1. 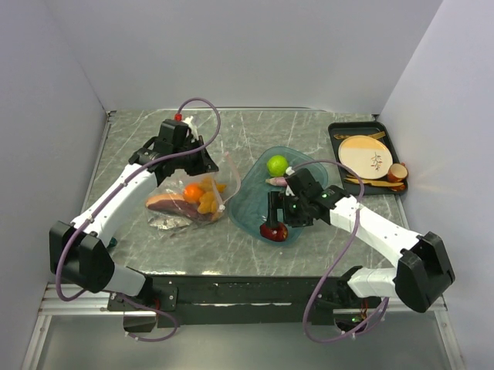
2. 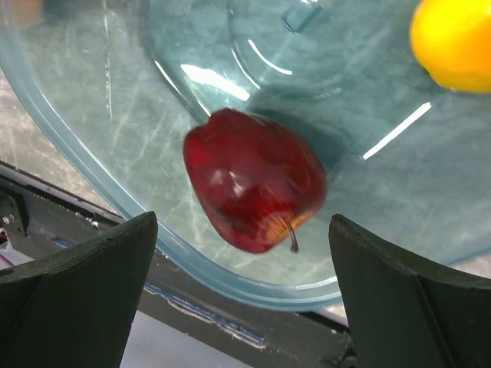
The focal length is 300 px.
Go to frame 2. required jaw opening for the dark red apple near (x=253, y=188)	8 cm.
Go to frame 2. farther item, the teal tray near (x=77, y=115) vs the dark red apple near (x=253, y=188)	The teal tray.
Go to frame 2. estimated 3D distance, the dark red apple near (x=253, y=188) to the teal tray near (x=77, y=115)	21 cm.
